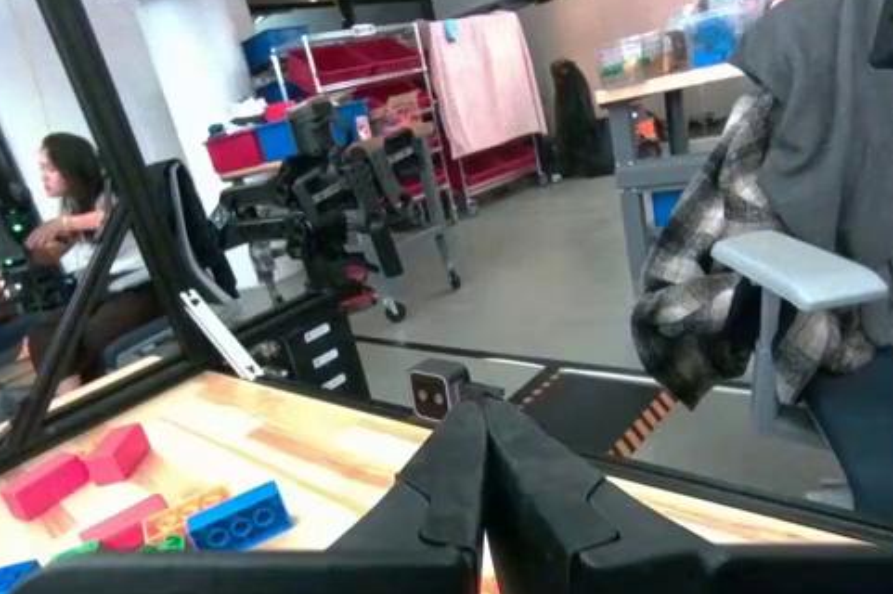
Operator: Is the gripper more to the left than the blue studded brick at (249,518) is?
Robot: No.
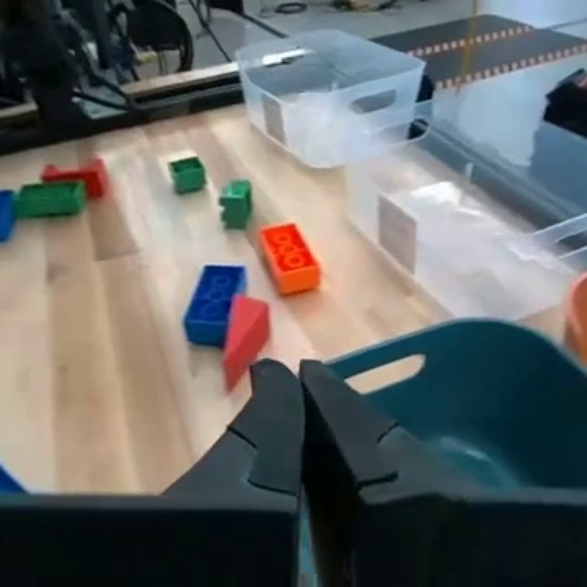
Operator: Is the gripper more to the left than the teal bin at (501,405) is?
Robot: Yes.
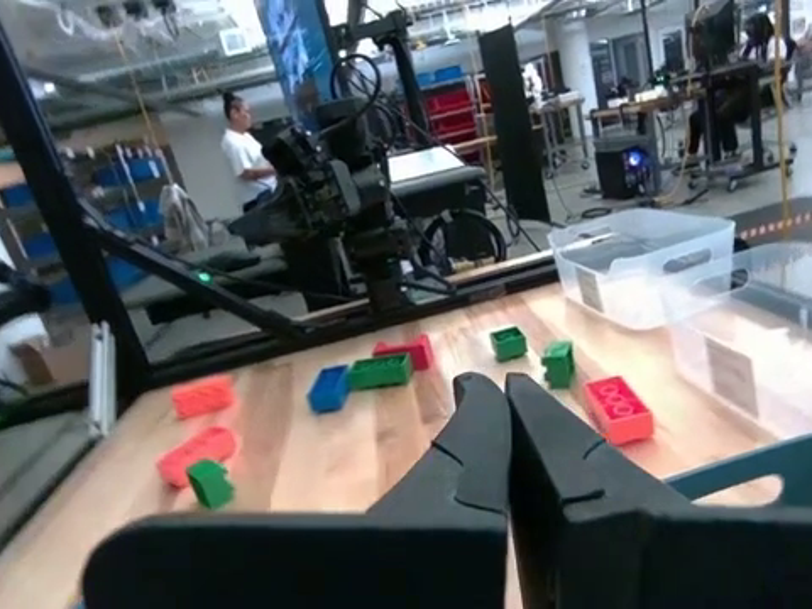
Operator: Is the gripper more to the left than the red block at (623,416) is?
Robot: Yes.
